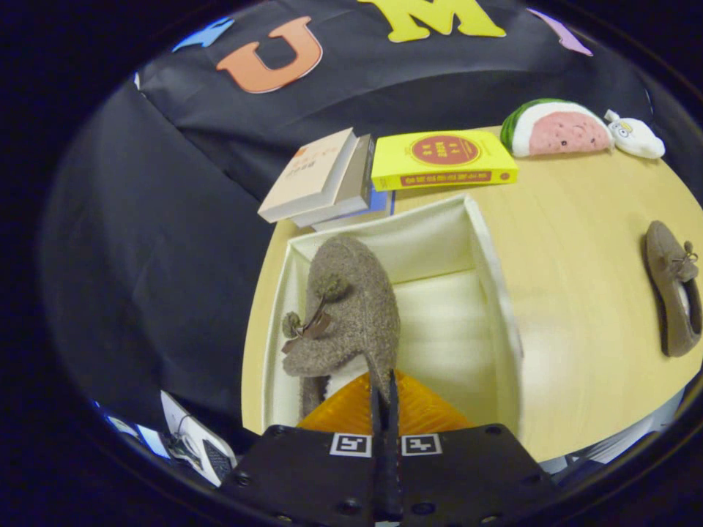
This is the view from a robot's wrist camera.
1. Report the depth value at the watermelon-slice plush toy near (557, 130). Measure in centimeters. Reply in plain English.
24.4 centimetres from the camera.
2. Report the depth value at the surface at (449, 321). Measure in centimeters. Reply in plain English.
26.2 centimetres from the camera.
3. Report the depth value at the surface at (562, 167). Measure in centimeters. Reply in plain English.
28.9 centimetres from the camera.
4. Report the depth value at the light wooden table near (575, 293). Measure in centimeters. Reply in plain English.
19.2 centimetres from the camera.
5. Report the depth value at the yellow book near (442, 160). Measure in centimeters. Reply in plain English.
36.2 centimetres from the camera.
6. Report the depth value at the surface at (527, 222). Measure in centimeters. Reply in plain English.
28.1 centimetres from the camera.
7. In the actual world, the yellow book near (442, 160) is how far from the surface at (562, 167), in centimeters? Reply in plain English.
It comes to 26.9 centimetres.
